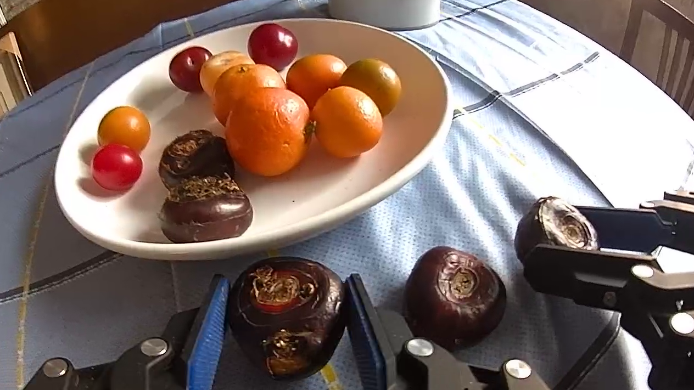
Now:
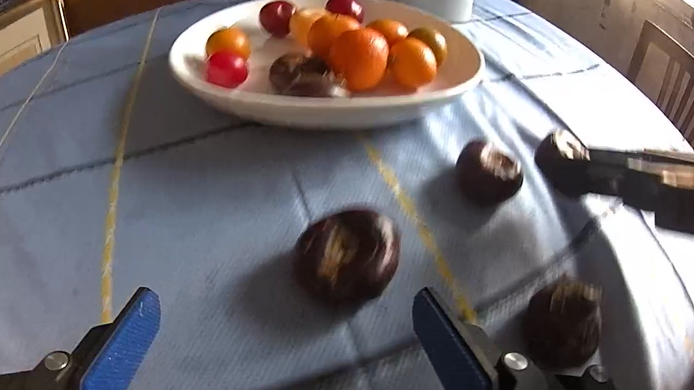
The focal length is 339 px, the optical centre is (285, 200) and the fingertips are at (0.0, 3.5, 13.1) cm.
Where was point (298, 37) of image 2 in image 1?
[211, 95]
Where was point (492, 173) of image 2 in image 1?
[456, 311]
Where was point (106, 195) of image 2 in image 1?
[14, 339]
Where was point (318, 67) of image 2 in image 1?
[211, 158]
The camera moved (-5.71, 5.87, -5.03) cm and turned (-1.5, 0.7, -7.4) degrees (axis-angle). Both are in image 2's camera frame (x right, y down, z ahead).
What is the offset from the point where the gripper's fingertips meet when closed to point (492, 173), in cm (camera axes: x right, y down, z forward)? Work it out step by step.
Same point in image 1: (456, 311)
Lens distortion: too large to triangulate
Depth ≈ 15.3 cm
Right of the camera ≈ 10.9 cm
Down from the camera ≈ -1.4 cm
Offset = (right, down, depth) − fingertips = (10.9, -1.4, 15.3) − (0.0, 3.5, 13.1) = (10.9, -4.9, 2.2) cm
Is that point where the fingertips would close? no
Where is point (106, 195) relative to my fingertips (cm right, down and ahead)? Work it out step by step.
Same point in image 1: (14, 339)
Lens distortion: too large to triangulate
Depth ≈ 18.7 cm
Right of the camera ≈ -11.0 cm
Down from the camera ≈ -0.4 cm
Offset = (right, down, depth) − fingertips = (-11.0, -0.4, 18.7) − (0.0, 3.5, 13.1) = (-11.0, -3.9, 5.6) cm
Is that point where the fingertips would close? no
